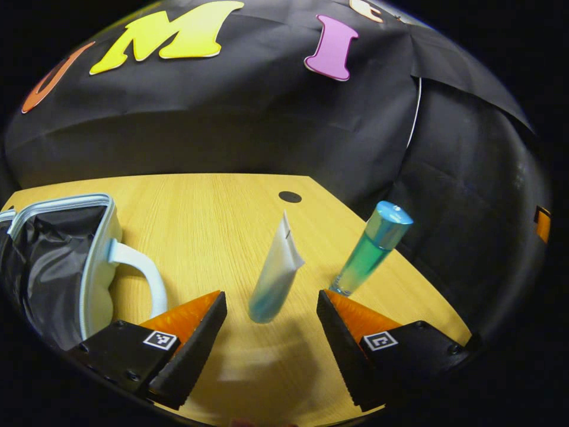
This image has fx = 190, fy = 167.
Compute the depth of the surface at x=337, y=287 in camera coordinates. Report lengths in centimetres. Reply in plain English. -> The estimated depth of the surface at x=337, y=287 from the camera is 20.6 cm.
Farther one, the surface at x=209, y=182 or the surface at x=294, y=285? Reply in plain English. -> Of the surface at x=209, y=182 and the surface at x=294, y=285, the one farther from the camera is the surface at x=209, y=182.
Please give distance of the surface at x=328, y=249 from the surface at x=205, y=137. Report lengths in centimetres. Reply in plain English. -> In the real scene, the surface at x=328, y=249 and the surface at x=205, y=137 are separated by 37.3 cm, point to point.
